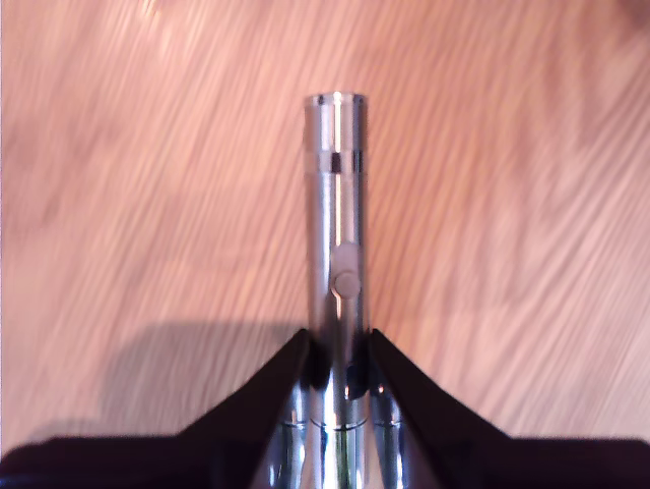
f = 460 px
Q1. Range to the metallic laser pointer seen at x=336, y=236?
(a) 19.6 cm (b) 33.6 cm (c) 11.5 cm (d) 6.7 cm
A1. c

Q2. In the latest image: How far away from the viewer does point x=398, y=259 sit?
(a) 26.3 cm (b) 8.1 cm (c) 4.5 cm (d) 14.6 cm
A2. d

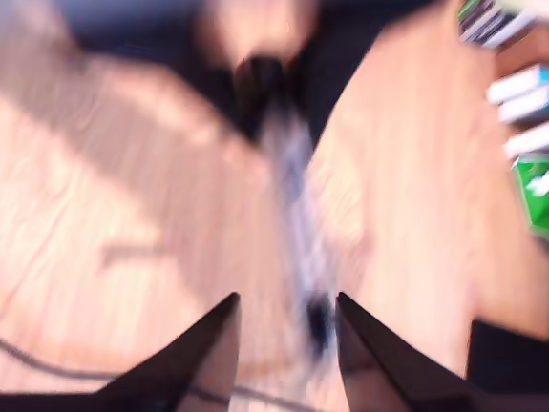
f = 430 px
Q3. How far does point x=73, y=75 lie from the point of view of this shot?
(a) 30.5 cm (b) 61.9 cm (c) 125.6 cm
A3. a

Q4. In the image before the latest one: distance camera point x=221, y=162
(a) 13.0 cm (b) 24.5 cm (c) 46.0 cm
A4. a

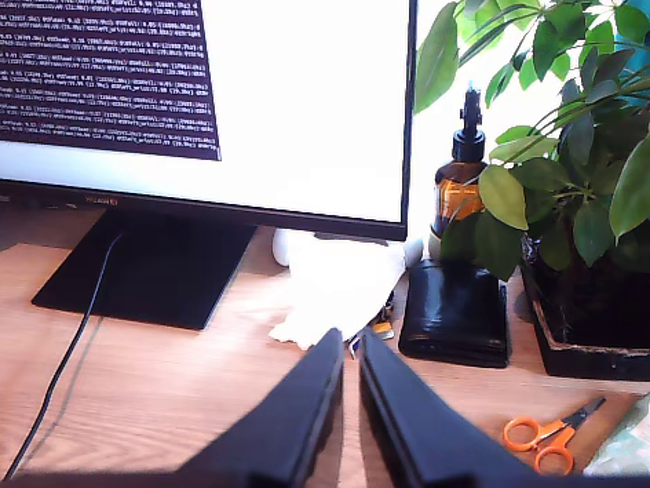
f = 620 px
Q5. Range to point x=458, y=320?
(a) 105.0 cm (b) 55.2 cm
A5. b

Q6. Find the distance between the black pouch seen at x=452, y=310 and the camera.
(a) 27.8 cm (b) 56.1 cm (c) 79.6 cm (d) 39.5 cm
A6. b

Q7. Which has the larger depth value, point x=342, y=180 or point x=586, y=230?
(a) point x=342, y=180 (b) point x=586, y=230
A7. a

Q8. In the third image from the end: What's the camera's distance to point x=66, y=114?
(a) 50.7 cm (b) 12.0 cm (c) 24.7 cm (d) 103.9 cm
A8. b

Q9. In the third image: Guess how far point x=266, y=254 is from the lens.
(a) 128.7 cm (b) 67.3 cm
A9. b

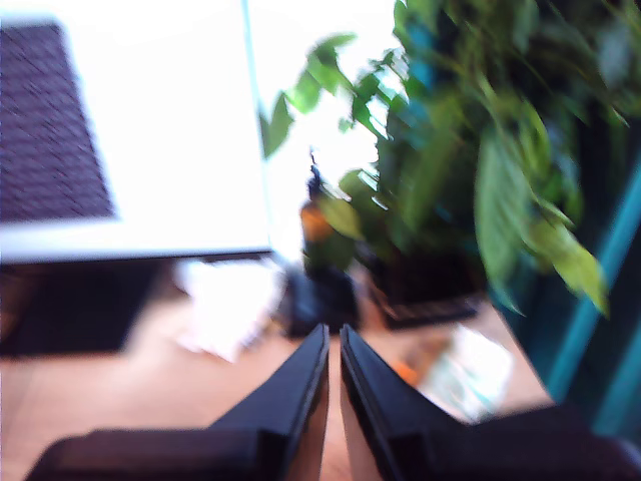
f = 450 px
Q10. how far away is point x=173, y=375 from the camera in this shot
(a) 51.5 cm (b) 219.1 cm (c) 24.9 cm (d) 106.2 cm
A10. a

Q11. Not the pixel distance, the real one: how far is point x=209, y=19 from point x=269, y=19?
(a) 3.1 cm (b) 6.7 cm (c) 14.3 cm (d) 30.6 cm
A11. b

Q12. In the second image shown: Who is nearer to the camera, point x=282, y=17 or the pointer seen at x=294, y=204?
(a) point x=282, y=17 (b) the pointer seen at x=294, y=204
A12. b

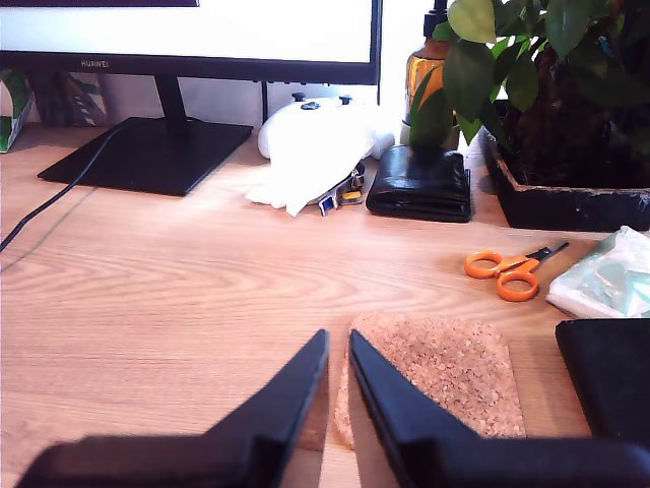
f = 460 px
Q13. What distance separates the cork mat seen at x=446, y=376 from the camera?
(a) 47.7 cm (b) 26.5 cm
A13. b

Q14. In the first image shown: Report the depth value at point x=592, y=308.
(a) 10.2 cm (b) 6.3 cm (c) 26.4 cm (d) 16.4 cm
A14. d

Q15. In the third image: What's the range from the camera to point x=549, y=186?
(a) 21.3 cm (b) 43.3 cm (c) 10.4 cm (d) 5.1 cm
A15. b

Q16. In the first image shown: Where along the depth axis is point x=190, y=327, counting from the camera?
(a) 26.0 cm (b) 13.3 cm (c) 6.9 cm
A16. b

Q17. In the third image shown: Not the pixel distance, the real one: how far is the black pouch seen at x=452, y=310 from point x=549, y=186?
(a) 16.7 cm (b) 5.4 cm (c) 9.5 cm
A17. a

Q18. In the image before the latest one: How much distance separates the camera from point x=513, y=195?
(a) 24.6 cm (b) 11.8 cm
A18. a

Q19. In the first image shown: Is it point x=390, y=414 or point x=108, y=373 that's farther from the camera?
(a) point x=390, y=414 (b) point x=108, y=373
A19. b

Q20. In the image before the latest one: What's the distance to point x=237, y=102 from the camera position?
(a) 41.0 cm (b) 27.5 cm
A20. a

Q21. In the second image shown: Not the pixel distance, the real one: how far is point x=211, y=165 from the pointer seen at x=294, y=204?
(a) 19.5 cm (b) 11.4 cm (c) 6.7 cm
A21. a

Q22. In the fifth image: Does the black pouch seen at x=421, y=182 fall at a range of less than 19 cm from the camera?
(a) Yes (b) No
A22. b

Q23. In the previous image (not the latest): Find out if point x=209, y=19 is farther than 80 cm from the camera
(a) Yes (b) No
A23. b

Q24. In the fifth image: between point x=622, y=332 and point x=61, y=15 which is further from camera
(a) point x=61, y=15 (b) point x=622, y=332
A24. a

